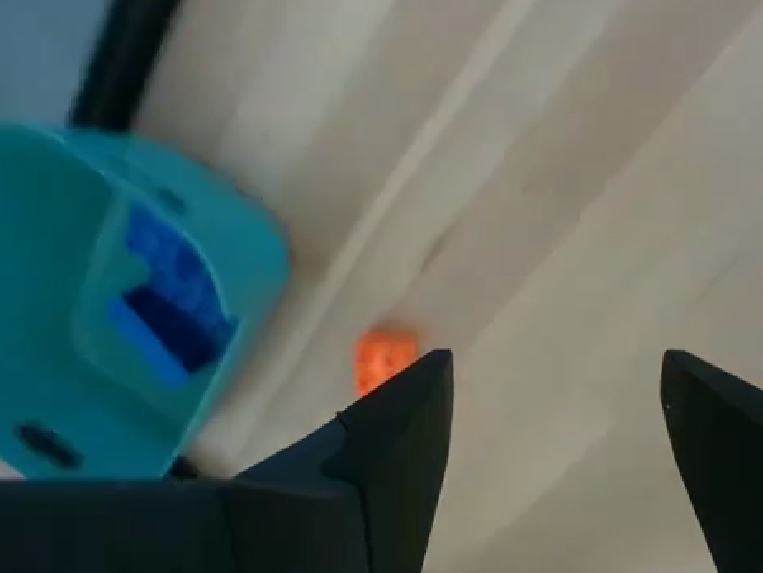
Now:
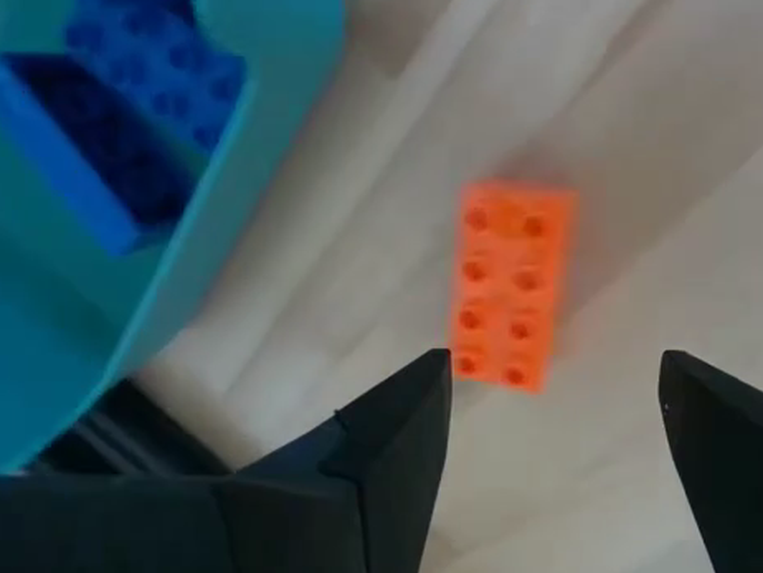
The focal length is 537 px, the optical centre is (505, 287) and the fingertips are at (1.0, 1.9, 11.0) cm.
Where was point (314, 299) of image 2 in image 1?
[286, 400]
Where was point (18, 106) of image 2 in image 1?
[124, 314]
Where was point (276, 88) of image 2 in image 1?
[257, 300]
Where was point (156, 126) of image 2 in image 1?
[195, 318]
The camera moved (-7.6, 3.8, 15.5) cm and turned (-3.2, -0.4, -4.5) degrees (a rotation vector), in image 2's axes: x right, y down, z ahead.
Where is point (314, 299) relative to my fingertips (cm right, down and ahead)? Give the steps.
Same point in image 1: (286, 400)
Lens distortion: small
Corrected for the turn = (286, 400) rotated by (3.2, 0.4, 4.5) degrees = (285, 352)
Parallax in y = 352 - 299 = 53 px
Pixels from centre = 352 - 287 = 65 px
Depth = (focal length × move down - pixels from centre × move ahead) / parallax = (537 × 3.8 - 65 × 15.5) / 53 = (2040.6 - 1007.5) / 53 = 1033.1 / 53 = 19.5 cm
Right of the camera = (x - centre x) × depth / focal length = (314 - 505) × 19.5 / 537 = -6.9 cm
Down from the camera = (y - centre y) × depth / focal length = (299 - 287) × 19.5 / 537 = 0.4 cm
Offset = (right, down, depth) - fingertips = (-6.9, 0.4, 19.5) - (1.0, 1.9, 11.0) = (-7.9, -1.5, 8.5) cm
Between the fingers? no
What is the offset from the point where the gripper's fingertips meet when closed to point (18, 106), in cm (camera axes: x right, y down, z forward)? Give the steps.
Same point in image 1: (124, 314)
Lens distortion: small
Corrected for the turn = (124, 314) rotated by (3.2, 0.4, 4.5) degrees = (130, 254)
Parallax in y = 254 - 106 = 148 px
Pixels from centre = 254 - 287 = -33 px
Depth = (focal length × move down - pixels from centre × move ahead) / parallax = (537 × 3.8 - (-33) × 15.5) / 148 = (2040.6 - (-511.5)) / 148 = 2552.1 / 148 = 17.2 cm
Right of the camera ≈ -15.8 cm
Down from the camera ≈ -5.9 cm
Offset = (right, down, depth) - fingertips = (-15.8, -5.9, 17.2) - (1.0, 1.9, 11.0) = (-16.8, -7.8, 6.2) cm
Between the fingers? no
